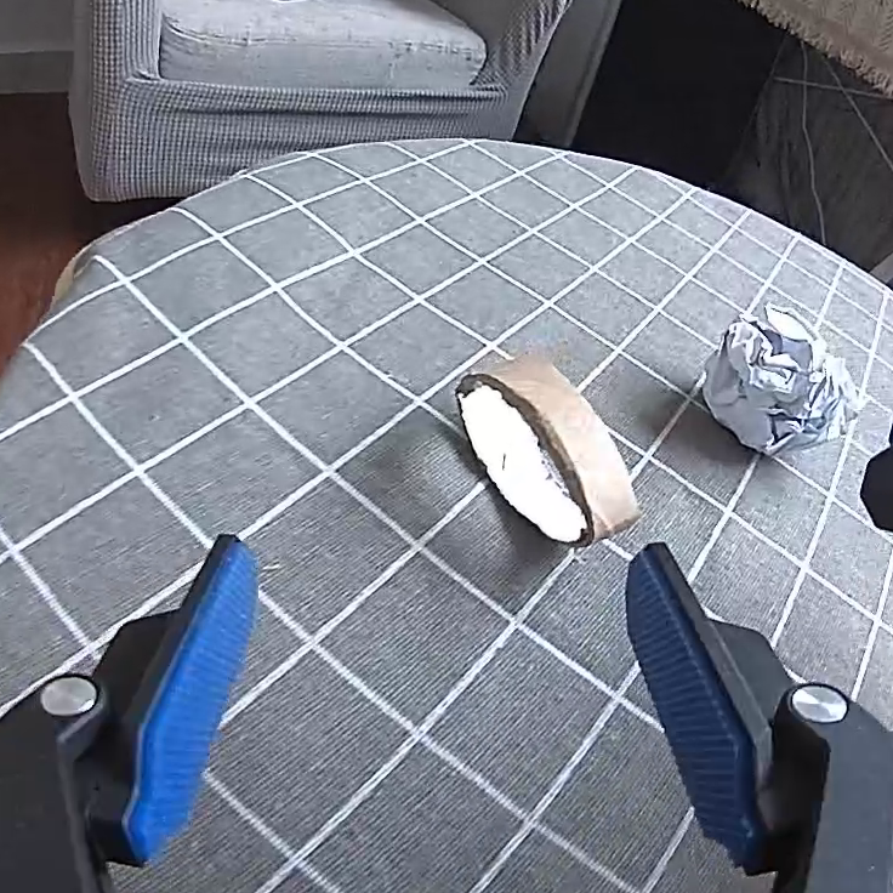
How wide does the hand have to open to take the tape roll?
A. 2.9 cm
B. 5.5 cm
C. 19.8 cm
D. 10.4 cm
B

